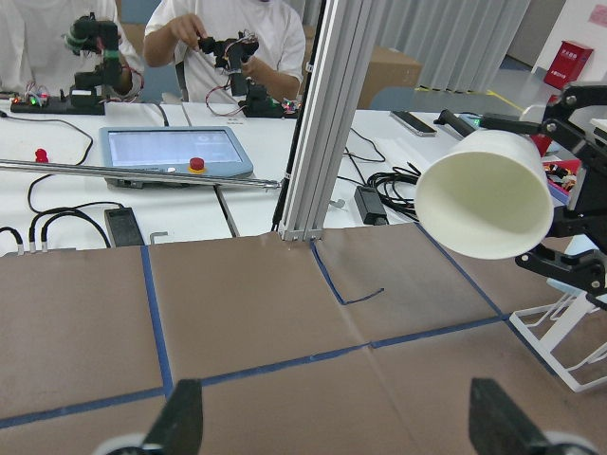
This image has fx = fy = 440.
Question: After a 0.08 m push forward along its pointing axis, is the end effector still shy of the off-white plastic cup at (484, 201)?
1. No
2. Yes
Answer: 2

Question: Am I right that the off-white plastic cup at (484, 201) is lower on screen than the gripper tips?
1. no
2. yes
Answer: 1

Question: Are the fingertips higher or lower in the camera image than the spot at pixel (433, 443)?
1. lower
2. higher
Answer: 2

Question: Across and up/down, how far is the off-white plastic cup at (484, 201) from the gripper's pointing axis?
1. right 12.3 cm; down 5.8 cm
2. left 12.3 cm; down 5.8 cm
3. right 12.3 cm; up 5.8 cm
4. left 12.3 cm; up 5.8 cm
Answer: 3

